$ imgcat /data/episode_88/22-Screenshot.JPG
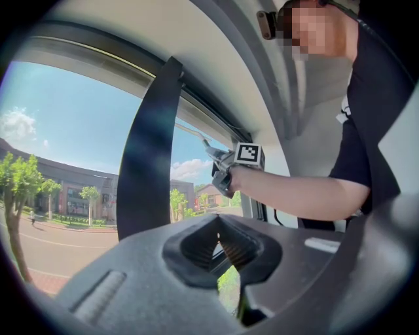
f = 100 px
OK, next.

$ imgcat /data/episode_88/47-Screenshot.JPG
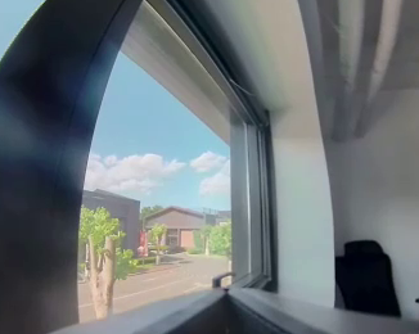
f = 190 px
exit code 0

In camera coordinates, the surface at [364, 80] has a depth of 89 cm.
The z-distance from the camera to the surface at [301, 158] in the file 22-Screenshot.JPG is 113 cm.
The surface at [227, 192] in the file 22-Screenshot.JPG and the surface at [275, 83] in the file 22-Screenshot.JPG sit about 96 cm from each other.
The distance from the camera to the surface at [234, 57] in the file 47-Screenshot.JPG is 69 cm.
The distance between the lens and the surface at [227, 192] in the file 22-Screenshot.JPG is 27 cm.
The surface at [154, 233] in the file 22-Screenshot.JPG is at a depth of 6 cm.
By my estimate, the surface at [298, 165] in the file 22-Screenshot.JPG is 114 cm from the camera.
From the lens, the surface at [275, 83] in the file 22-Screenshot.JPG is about 59 cm away.
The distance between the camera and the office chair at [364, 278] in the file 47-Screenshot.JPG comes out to 93 cm.
